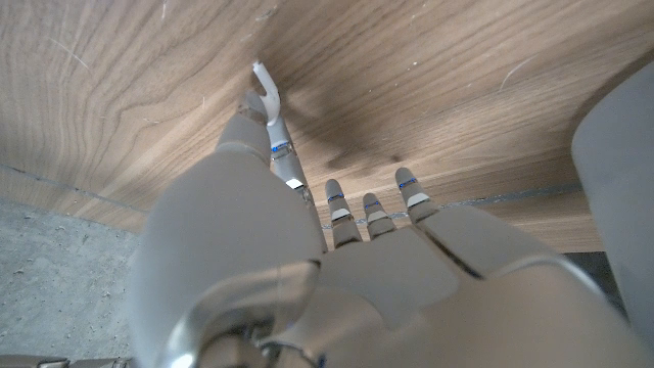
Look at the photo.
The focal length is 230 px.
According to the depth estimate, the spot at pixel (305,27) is 4.7 inches from the camera.
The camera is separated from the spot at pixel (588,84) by 5.1 inches.
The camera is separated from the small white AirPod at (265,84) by 5.7 inches.
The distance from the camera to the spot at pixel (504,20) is 4.2 inches.
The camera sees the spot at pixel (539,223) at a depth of 11.6 inches.
